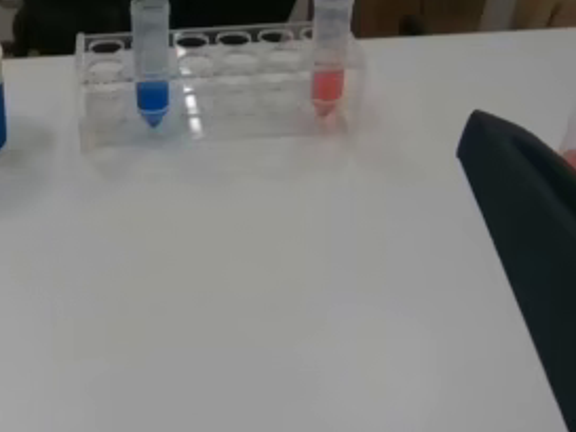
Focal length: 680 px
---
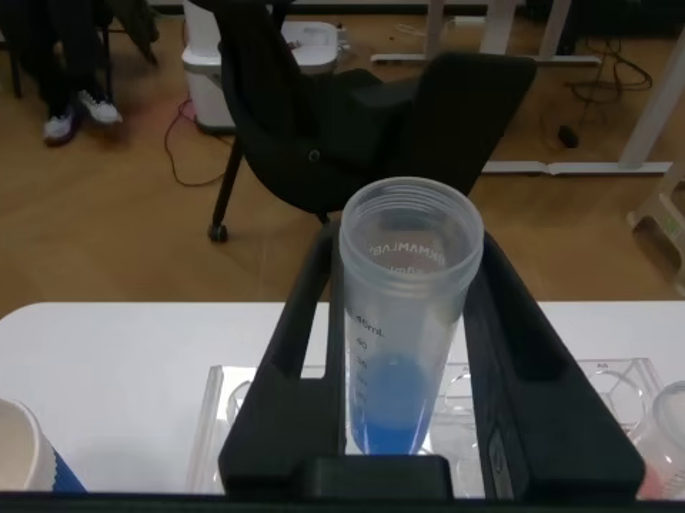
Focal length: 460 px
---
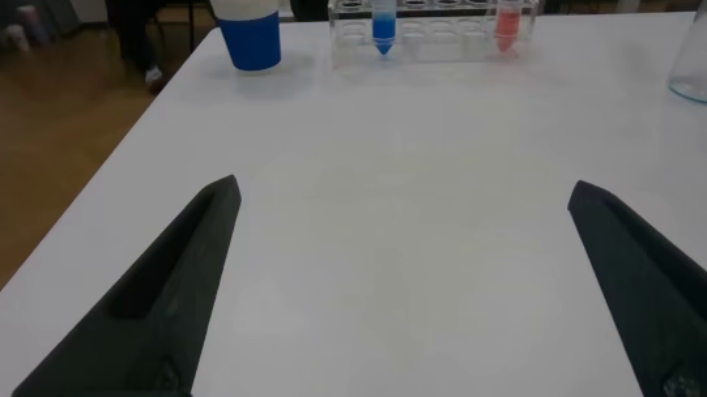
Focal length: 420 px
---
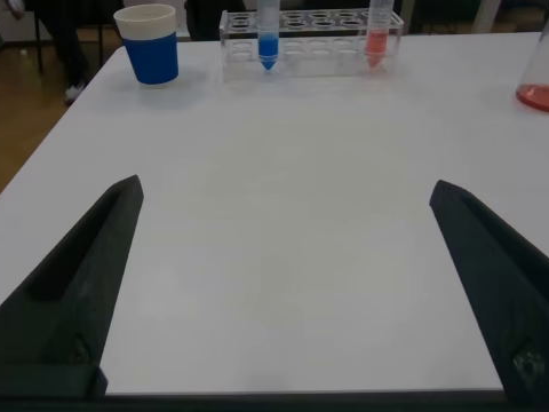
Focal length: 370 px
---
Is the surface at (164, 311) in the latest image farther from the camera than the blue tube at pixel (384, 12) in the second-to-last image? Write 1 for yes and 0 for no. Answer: 0
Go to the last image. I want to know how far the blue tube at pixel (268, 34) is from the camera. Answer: 48cm
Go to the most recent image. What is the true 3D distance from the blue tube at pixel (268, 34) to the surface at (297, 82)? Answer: 7cm
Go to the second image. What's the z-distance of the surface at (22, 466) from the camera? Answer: 20cm
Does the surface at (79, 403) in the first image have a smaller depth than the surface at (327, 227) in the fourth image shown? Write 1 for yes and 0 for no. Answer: 0
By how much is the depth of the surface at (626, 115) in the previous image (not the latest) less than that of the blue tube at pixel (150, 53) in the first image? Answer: 10cm
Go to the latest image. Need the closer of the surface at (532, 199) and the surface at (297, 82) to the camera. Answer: the surface at (532, 199)
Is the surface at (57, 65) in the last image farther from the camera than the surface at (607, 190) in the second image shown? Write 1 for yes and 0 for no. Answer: 1
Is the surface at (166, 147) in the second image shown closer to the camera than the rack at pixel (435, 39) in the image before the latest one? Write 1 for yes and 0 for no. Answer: 0
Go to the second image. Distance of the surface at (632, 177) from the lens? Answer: 162cm
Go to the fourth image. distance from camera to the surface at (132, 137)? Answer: 41cm
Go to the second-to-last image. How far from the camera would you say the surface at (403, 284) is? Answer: 27cm
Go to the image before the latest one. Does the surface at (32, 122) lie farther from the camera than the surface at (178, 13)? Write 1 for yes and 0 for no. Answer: 0
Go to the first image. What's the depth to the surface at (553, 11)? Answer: 172cm
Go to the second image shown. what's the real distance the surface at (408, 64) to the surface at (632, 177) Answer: 120cm
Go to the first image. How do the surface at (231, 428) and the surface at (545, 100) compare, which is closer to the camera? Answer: the surface at (231, 428)
